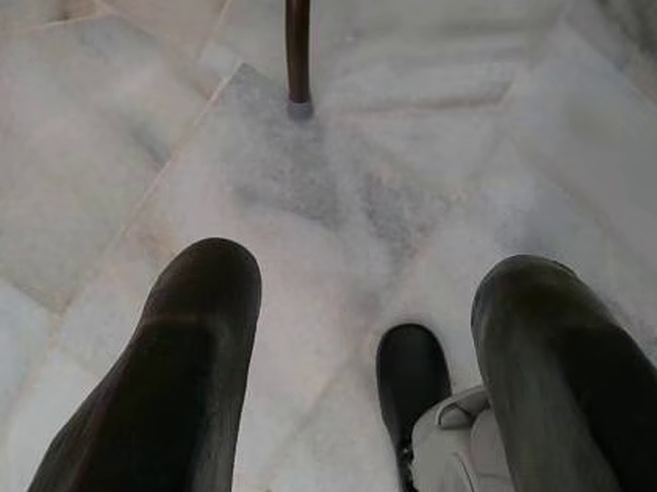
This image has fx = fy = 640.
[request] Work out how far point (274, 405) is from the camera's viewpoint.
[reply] 64.1 centimetres
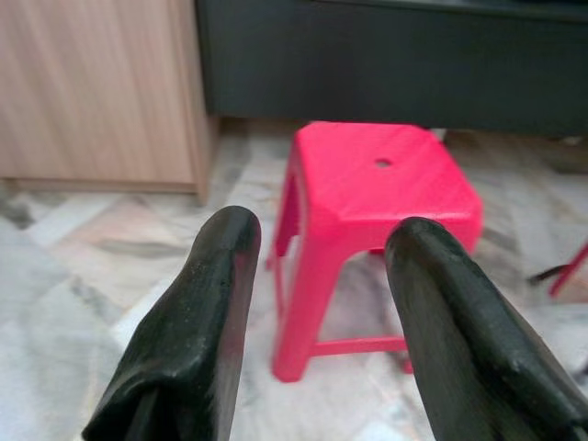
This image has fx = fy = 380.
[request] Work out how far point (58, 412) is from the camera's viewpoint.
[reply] 68.0 centimetres
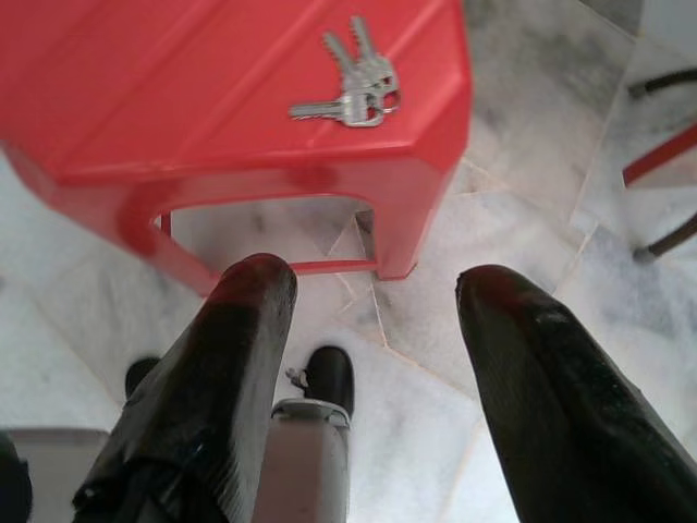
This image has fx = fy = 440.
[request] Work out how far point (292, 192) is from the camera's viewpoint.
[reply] 26.4 centimetres
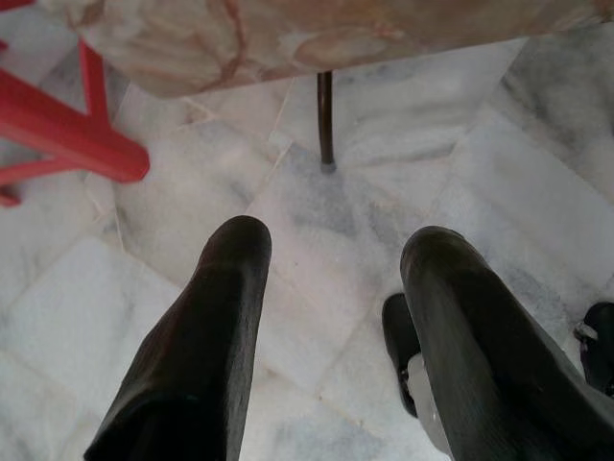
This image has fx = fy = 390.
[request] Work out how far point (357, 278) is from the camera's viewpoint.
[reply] 65.6 centimetres
